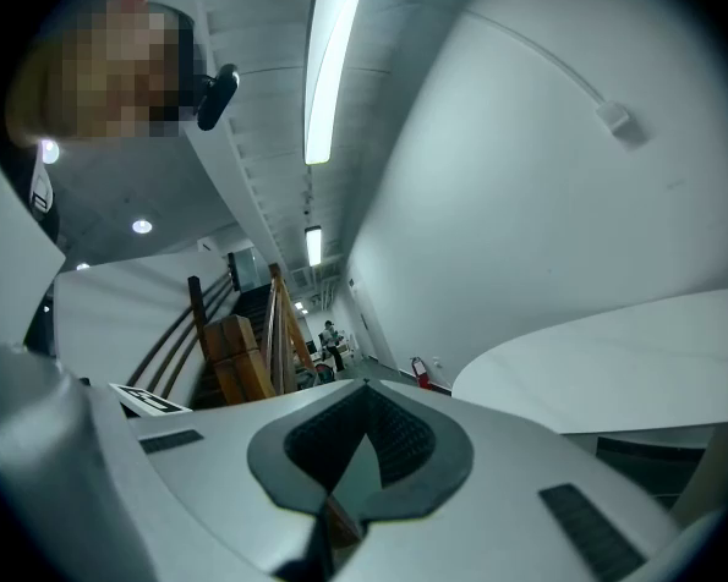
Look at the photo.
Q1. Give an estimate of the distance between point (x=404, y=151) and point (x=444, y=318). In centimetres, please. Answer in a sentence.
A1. The straight-line distance between point (x=404, y=151) and point (x=444, y=318) is 126.8 cm.

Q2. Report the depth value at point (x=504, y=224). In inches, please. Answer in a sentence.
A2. Looking through the camera, point (x=504, y=224) is about 27.0 in away.

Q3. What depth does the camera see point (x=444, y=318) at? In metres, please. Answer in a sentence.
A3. In camera coordinates, point (x=444, y=318) has a depth of 1.358 m.

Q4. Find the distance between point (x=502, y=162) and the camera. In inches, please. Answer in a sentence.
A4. Measured from the camera, point (x=502, y=162) is 22.5 in away.

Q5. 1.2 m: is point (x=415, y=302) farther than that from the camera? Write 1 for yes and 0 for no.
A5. 1

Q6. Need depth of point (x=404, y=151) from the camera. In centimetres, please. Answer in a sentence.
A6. The distance from the camera to point (x=404, y=151) is 107.7 cm.

